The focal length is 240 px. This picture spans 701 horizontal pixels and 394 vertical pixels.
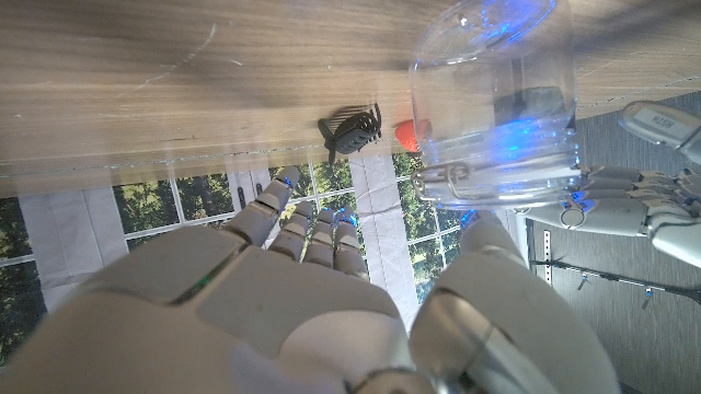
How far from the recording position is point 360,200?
2.441 feet

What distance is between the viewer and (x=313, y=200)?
0.69 metres

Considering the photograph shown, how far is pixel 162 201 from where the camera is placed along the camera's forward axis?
1.889 feet

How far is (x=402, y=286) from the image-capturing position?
77.1 centimetres

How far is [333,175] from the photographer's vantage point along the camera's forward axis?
2.345 feet

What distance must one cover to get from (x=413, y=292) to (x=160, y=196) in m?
0.73

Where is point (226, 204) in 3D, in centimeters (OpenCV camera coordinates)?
(-32.5, -0.4, 62.1)

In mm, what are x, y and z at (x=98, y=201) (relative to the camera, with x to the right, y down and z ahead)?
(-563, -8, 538)

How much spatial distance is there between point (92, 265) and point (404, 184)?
2.634 ft

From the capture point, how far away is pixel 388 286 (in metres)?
0.76

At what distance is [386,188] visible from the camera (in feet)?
2.54

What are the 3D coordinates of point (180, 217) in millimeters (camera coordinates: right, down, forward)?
(-419, 25, 589)

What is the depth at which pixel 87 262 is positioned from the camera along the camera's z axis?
53.4cm

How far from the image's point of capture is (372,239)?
0.75 metres
